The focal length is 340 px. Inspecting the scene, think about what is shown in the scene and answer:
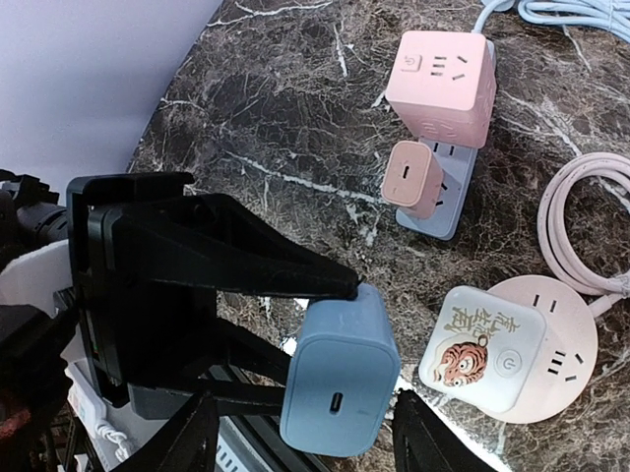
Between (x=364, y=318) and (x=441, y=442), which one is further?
(x=364, y=318)

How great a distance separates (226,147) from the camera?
409 mm

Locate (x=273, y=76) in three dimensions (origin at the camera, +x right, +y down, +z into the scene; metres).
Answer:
(-0.041, -0.199, 0.385)

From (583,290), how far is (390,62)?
26.5 cm

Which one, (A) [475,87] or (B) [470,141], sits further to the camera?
(B) [470,141]

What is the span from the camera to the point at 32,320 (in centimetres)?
6.9

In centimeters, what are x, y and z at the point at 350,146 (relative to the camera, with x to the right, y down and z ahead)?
(4.2, -8.6, 30.8)

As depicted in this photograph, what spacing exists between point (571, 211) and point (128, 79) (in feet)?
2.17

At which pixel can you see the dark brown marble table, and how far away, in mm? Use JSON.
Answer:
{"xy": [286, 118], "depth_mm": 360}

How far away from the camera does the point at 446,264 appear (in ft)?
0.80

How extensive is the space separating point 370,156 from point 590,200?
0.19 meters

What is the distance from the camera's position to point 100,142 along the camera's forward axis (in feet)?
1.77

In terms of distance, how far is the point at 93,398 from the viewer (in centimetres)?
50.7

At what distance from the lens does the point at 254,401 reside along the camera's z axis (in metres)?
0.11

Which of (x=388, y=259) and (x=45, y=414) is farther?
(x=388, y=259)

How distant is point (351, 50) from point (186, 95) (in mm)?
298

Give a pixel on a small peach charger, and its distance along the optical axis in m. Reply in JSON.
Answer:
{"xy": [413, 178], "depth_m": 0.199}

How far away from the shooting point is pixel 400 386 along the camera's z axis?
247 millimetres

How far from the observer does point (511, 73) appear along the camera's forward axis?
0.754ft
